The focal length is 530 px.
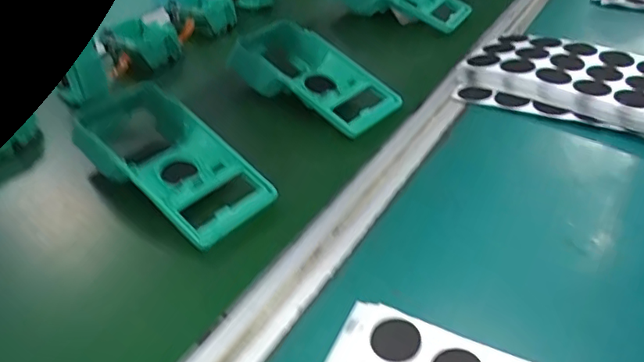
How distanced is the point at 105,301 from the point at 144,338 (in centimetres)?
9.4

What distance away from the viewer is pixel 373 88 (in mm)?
545

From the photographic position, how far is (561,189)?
1.583 ft

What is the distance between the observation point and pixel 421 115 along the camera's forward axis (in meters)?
0.516

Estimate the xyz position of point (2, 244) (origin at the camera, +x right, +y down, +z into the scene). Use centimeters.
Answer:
(-55.2, 11.0, 91.6)

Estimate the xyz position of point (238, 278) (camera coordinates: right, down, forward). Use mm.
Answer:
(-73, 85, 464)

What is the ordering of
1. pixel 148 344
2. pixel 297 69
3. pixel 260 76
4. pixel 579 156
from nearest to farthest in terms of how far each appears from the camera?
pixel 579 156 → pixel 260 76 → pixel 297 69 → pixel 148 344

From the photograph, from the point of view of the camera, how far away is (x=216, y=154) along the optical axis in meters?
0.448

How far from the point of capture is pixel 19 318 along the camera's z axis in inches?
34.92

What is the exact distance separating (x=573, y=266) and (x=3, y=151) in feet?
1.759

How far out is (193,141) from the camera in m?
0.459

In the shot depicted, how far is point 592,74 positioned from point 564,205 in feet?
0.497

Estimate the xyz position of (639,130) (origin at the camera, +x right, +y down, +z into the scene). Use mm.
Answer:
(285, -45, 476)

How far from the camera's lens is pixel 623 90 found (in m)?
0.505

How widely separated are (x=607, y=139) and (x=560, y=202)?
73 mm

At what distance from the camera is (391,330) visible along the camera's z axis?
0.309m

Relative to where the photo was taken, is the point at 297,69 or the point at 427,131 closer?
the point at 427,131

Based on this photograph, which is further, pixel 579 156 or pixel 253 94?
pixel 253 94

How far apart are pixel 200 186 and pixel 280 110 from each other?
15.1 cm

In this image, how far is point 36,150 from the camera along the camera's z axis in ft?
1.700

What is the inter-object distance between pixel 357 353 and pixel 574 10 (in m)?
0.668

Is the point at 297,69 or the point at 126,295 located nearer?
the point at 297,69

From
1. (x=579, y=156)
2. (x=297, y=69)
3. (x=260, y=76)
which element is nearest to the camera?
(x=579, y=156)
